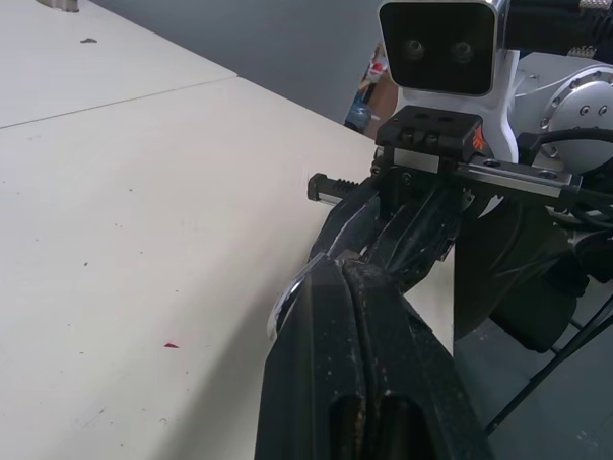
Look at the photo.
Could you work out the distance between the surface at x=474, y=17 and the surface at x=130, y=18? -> Approx. 63.2 centimeters.
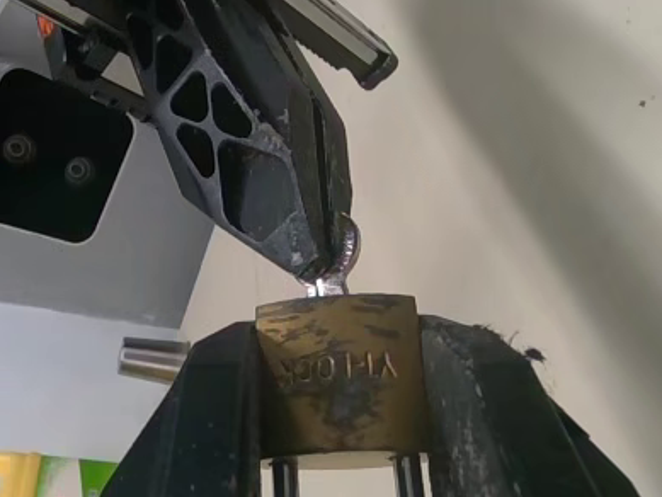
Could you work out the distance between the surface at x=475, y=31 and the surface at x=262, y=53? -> Approx. 16.2 centimeters.
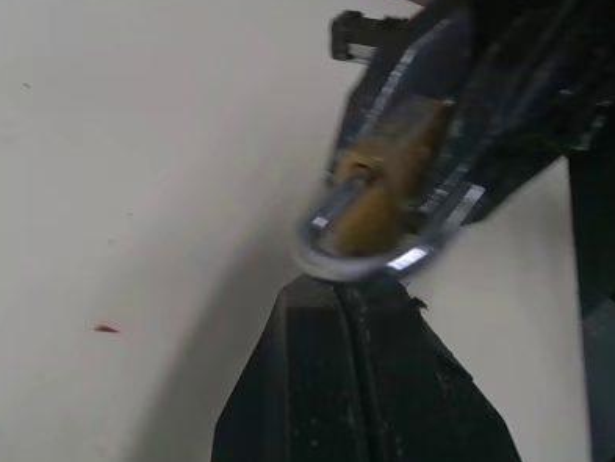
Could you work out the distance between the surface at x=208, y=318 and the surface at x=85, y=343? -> Approx. 3.9 centimeters.
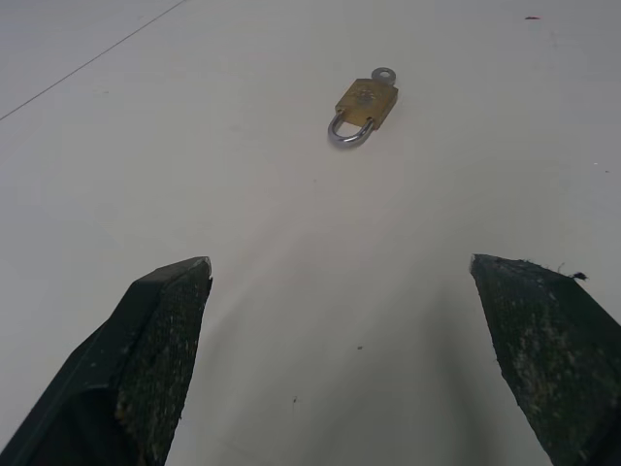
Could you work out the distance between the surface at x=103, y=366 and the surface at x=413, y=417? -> Approx. 9.0 centimeters.
